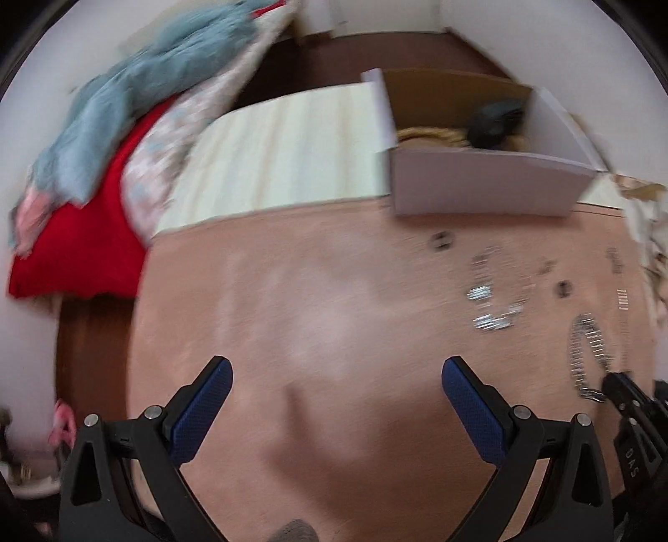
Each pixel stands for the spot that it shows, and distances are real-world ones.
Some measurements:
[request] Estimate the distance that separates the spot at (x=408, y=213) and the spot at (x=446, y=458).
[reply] 18.1 centimetres
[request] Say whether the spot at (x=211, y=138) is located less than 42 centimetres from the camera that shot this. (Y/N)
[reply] Y
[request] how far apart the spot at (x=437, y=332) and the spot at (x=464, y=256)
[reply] 6.0 centimetres
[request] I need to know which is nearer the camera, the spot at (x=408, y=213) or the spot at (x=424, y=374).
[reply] the spot at (x=424, y=374)
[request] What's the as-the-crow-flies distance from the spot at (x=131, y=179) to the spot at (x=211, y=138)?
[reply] 14.4 centimetres
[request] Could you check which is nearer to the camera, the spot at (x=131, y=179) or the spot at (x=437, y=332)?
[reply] the spot at (x=437, y=332)
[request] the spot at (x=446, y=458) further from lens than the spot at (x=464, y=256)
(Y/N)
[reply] N
